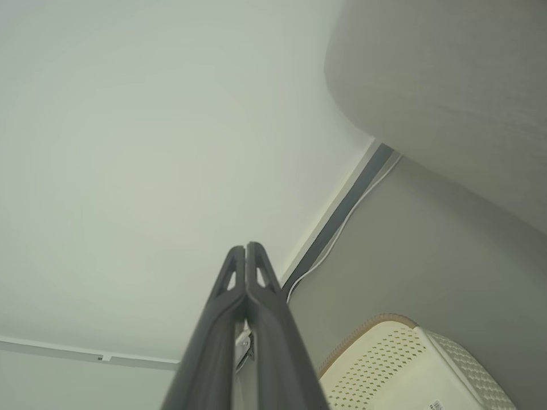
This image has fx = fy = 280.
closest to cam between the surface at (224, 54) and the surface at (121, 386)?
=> Should be the surface at (224, 54).
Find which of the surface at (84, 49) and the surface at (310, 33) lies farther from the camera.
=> That's the surface at (310, 33).
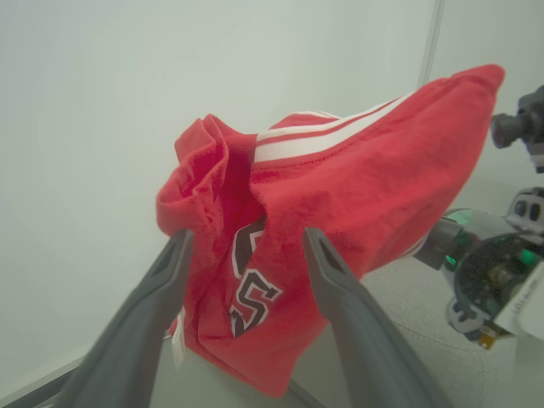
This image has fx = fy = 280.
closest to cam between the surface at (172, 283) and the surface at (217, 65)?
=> Should be the surface at (172, 283).
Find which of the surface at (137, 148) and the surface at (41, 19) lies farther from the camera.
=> That's the surface at (137, 148).
